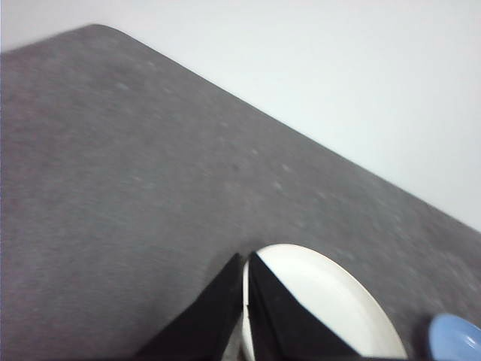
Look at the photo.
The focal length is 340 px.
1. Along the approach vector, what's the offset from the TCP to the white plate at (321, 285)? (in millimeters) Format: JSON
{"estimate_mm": 231}
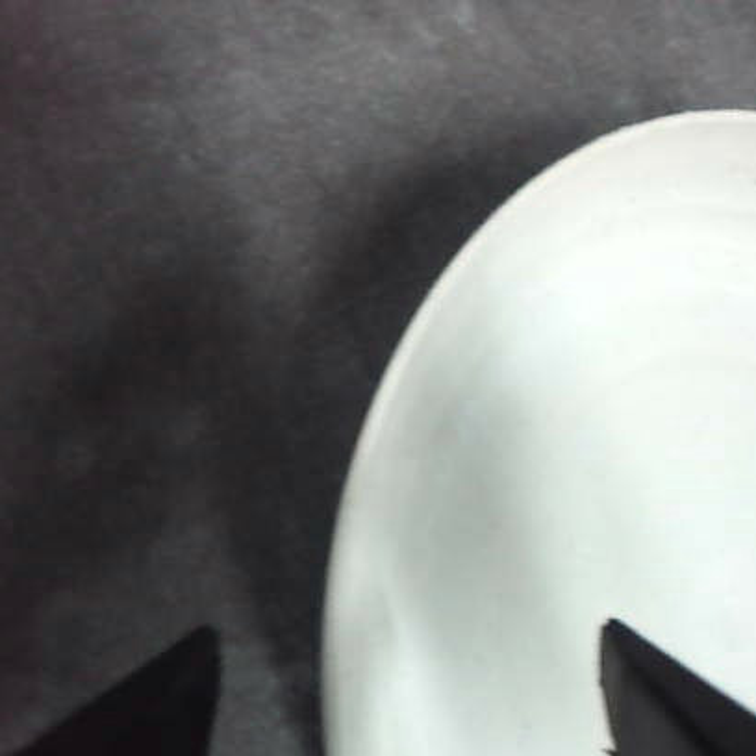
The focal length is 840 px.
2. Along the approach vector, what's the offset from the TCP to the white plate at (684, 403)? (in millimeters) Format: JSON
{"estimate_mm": 83}
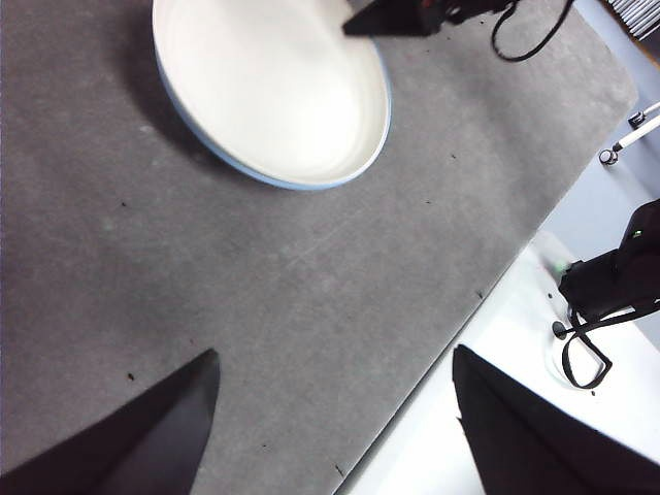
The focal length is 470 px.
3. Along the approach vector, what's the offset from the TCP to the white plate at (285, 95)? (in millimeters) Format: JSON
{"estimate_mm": 329}
